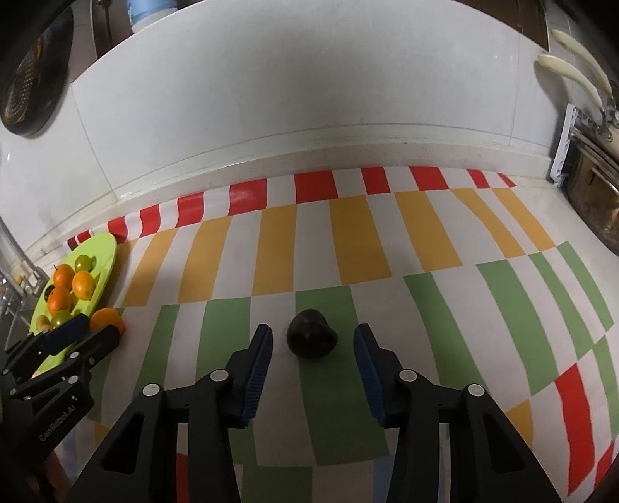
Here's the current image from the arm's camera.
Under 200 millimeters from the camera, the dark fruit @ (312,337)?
Yes
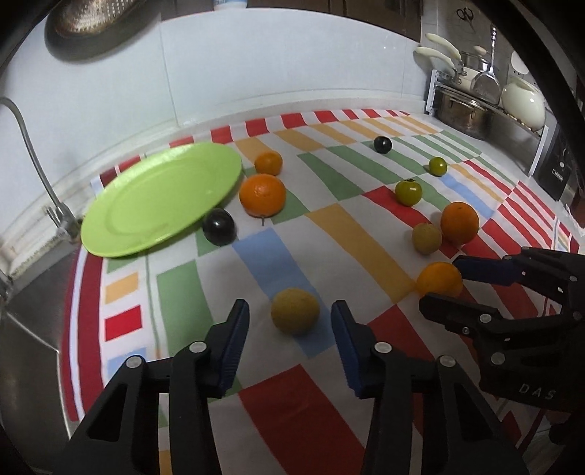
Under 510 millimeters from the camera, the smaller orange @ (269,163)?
Yes
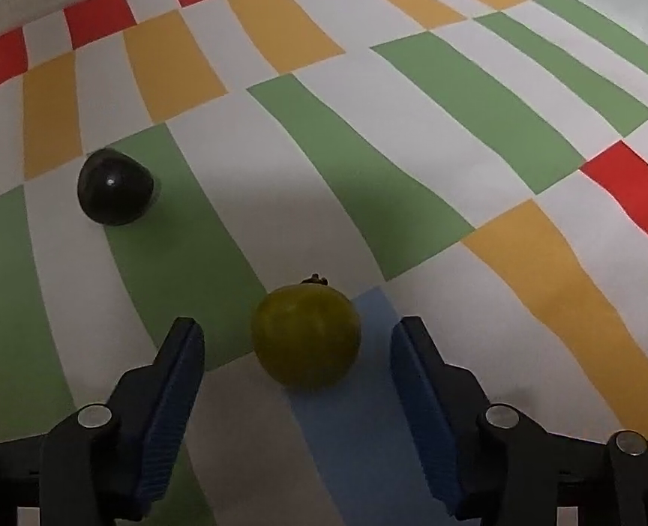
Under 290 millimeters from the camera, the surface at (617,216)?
Yes
